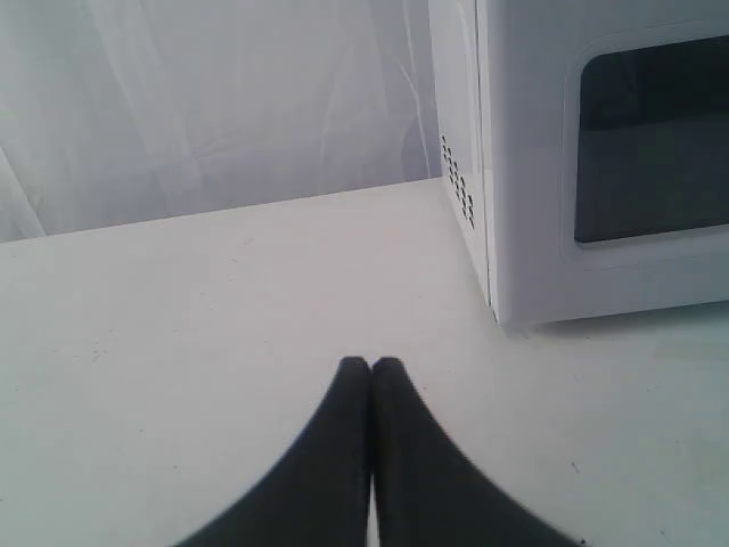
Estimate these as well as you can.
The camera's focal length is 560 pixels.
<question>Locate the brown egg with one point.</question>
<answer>I don't see a brown egg.</answer>
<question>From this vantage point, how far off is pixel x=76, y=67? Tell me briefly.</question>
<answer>22.9 in from the camera.</answer>
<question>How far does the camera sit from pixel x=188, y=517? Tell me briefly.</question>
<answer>Estimated at 13.3 in.</answer>
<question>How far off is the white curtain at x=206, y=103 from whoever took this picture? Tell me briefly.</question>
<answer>The depth is 23.8 in.</answer>
